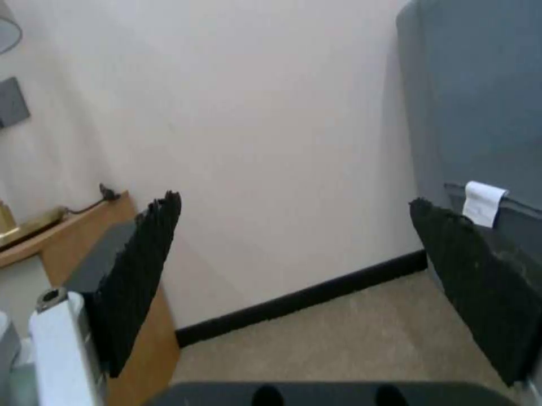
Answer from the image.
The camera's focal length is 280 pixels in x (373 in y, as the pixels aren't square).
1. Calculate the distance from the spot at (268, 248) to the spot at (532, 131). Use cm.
roughly 66.6 centimeters
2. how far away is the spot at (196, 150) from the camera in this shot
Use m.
roughly 0.817 meters
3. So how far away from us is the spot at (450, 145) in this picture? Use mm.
roughly 604 millimeters
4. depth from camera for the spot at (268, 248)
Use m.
roughly 0.862 meters
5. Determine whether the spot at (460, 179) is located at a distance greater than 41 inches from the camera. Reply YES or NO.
NO
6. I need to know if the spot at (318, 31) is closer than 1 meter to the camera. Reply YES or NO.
YES
